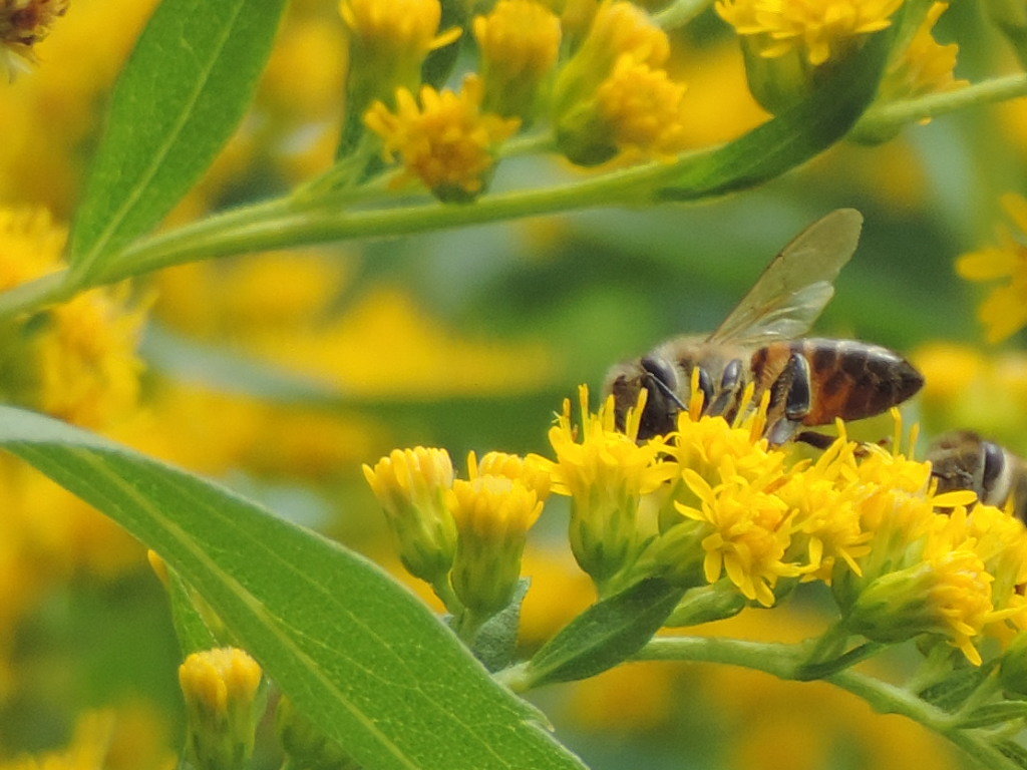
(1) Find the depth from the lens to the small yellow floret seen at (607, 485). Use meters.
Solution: 0.101 m
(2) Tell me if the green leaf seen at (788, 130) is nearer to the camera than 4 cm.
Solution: no
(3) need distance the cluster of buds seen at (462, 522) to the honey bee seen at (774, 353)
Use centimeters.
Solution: 2.9 cm
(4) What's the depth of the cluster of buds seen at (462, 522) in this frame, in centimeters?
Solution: 10.0 cm
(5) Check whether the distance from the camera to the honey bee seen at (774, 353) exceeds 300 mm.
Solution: no
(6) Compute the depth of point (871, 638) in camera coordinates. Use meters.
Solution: 0.098 m
